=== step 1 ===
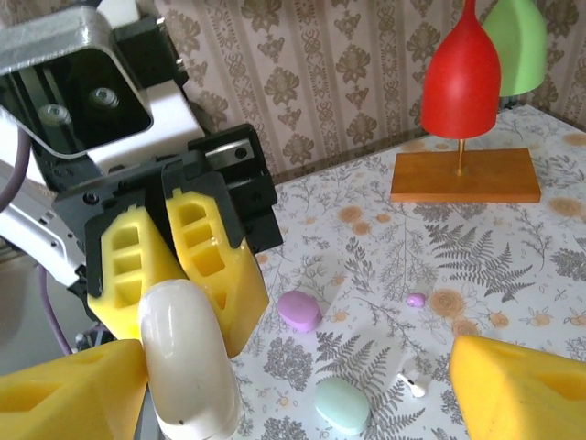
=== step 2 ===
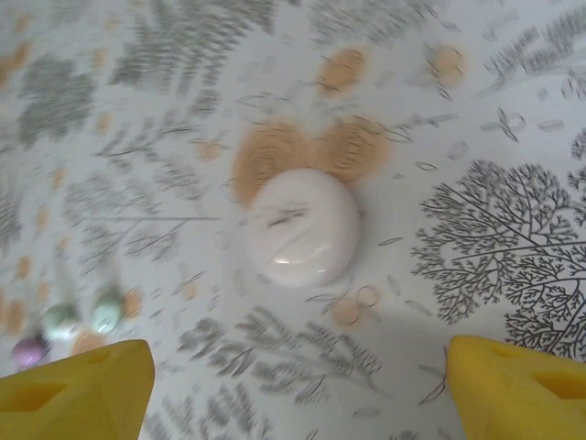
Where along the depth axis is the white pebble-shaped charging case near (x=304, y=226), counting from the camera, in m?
0.137 meters
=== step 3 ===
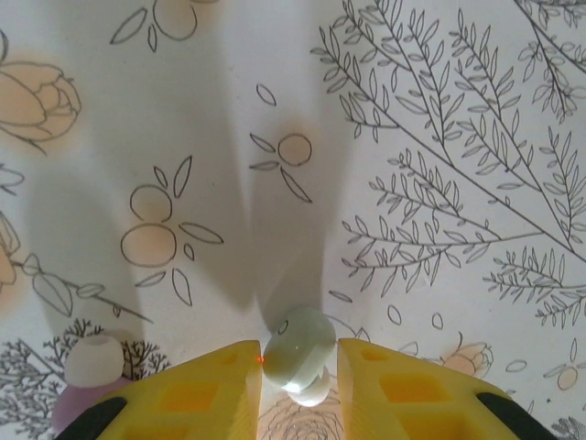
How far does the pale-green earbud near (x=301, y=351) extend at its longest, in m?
0.022 meters
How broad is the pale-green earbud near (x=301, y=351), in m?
0.016 meters
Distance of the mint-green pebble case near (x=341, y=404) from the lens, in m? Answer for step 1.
0.350 meters
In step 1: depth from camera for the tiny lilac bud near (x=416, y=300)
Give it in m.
0.434 meters
